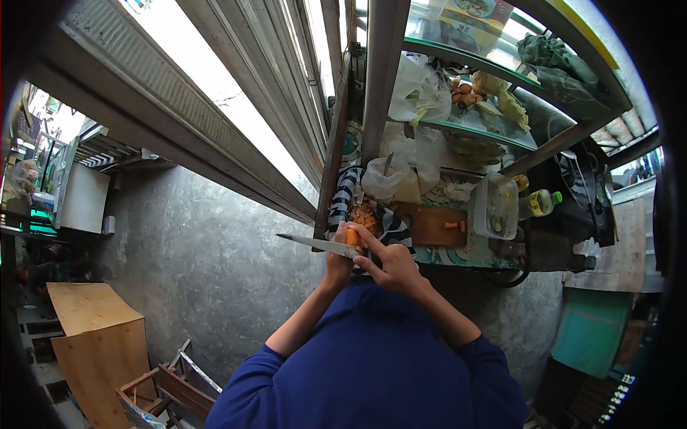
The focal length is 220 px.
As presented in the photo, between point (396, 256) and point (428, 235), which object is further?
point (428, 235)

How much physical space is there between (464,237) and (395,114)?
42.3 cm

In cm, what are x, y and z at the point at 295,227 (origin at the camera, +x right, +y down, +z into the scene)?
(-25.1, 4.3, 138.3)

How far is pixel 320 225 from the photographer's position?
0.476 metres

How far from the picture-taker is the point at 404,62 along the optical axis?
0.331m

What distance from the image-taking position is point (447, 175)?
605mm

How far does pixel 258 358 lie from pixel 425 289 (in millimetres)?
289

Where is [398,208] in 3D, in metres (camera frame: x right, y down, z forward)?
(0.184, -0.037, 0.620)

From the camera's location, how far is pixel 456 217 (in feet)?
1.870

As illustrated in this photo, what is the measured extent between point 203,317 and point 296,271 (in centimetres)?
89.1

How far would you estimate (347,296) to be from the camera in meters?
0.461

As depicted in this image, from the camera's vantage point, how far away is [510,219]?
1.733 ft

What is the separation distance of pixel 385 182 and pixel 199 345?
75.02 inches

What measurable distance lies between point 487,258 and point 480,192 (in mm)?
212

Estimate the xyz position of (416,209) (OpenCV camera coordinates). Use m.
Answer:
(0.232, -0.032, 0.595)

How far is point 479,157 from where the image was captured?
511 millimetres

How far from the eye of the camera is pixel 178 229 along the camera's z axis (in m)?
1.446

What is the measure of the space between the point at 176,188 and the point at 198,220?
0.432 metres

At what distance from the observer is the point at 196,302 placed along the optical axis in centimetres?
140.1
